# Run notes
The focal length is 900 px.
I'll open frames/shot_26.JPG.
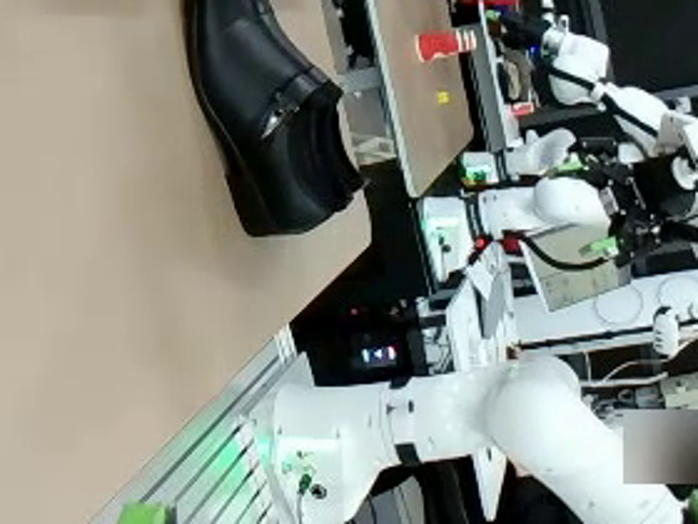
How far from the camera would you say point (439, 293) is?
About 2.30 meters.
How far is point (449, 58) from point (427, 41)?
About 0.34 meters apart.
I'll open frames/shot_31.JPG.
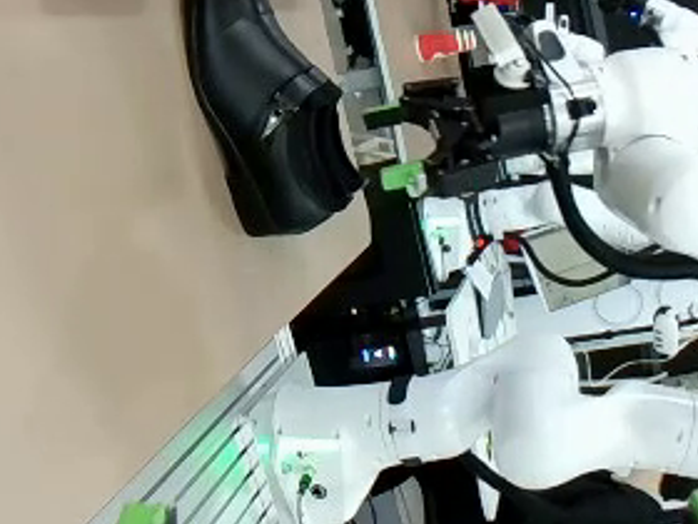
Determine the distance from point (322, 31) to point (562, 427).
I get 0.61 meters.
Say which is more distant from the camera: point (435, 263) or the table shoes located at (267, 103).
Farther: point (435, 263)
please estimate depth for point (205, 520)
It's 0.96 meters away.
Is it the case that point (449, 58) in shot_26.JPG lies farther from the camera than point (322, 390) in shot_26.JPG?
Yes
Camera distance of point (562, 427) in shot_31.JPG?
Close to 1.00 meters.
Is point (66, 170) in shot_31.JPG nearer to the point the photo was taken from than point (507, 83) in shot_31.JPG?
Yes
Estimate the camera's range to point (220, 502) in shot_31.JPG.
Looks like 1.00 meters.
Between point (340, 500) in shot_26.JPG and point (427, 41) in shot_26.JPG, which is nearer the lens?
Point (340, 500) in shot_26.JPG sits closer.
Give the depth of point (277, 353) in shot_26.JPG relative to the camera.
Approximately 1.23 meters.
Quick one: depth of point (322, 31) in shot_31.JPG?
1.20 meters from the camera.
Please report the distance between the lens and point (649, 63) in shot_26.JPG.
4.03 meters, roughly.
